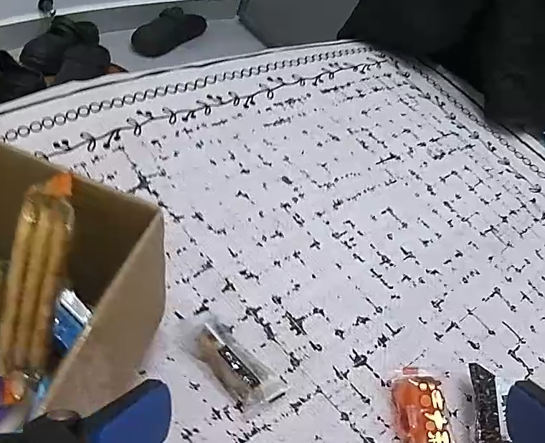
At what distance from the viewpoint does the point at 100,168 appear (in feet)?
1.22

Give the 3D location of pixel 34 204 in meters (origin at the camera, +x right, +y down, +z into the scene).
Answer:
(-0.099, -0.008, 0.205)

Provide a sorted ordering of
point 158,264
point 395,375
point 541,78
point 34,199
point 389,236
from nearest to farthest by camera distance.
1. point 34,199
2. point 158,264
3. point 395,375
4. point 389,236
5. point 541,78

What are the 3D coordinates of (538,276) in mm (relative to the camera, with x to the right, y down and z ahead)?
(217, 43, 398)

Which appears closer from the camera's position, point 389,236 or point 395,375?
point 395,375

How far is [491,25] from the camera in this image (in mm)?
508

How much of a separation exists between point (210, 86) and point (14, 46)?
97.7cm

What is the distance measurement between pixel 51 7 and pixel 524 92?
3.681 feet

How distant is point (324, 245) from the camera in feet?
1.21

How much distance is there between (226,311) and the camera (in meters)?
0.31

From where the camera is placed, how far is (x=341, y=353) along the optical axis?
12.11 inches

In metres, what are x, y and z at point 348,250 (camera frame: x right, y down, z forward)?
(0.053, 0.020, 0.370)

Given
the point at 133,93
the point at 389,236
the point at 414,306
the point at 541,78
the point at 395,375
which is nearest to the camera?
the point at 395,375

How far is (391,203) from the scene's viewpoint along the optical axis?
415 mm

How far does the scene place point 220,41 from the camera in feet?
4.83

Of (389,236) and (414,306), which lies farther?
(389,236)

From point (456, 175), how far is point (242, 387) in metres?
0.29

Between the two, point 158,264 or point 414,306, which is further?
point 414,306

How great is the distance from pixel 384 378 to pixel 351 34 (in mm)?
456

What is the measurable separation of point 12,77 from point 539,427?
114.3cm

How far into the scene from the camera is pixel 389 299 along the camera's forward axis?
34.6cm

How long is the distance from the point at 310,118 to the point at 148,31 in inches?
39.61

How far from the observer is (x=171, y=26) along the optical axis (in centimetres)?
135.0
